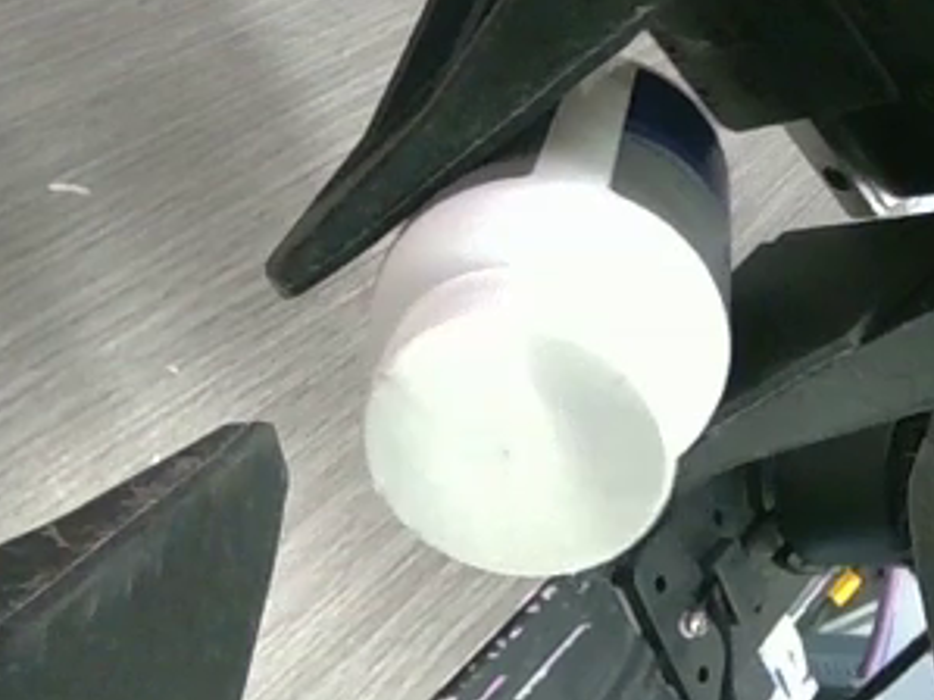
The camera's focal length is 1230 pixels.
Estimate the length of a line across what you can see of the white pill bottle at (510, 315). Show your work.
True span: about 4.7 cm
Edges: (373, 307), (725, 329)
Apparent span = sqrt((725 - 373)^2 + (329 - 307)^2) = 353 px
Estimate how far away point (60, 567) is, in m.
0.097
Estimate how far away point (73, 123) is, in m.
0.301
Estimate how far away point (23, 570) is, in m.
0.096
